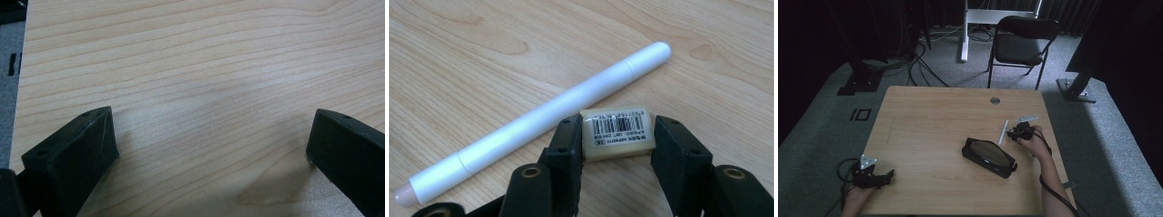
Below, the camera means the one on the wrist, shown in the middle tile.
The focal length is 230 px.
> Is the white pen @ <530, 122> more than 0.03 m in width? Reply YES or NO.
NO
> How long is the white pen @ <530, 122> at its longest point? Roughly is fine. Tell me briefly.
Roughly 0.15 m at its longest.
> Not the pixel distance, the real one: how far is the small cream eraser @ <616, 133> from the white pen @ <530, 122>? Roughly is fine. Answer in a sentence.
They're about 0.04 m apart.
